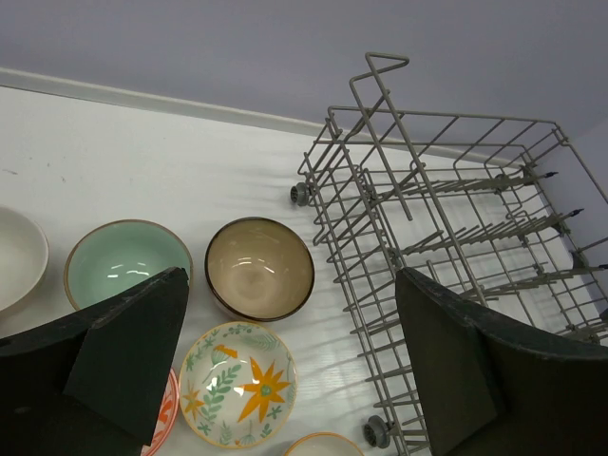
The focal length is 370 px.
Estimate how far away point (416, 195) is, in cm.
66.8
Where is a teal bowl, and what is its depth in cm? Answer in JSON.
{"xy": [124, 261], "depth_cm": 40.9}
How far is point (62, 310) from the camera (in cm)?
38.8
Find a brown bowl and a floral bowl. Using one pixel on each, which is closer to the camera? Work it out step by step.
Brown bowl: pixel (259, 268), depth ≈ 48.0 cm
Floral bowl: pixel (237, 385), depth ≈ 41.2 cm
Comparison: 41.2 < 48.0
Closer to the camera: floral bowl
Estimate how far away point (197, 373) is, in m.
0.389
